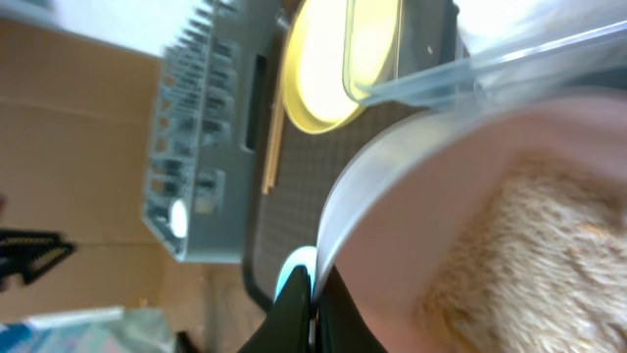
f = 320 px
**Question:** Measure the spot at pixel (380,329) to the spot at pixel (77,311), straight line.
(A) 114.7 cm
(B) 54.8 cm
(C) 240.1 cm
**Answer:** A

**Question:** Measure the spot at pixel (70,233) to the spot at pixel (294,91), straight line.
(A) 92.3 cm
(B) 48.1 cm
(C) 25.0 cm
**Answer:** A

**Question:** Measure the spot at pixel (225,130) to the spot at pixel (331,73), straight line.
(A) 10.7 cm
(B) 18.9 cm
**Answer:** B

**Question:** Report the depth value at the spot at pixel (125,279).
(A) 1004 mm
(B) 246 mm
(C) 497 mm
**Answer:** A

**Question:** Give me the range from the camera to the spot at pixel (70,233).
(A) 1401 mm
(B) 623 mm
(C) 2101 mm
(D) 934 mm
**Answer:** D

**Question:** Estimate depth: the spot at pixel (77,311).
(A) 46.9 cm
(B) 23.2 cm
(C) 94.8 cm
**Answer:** C

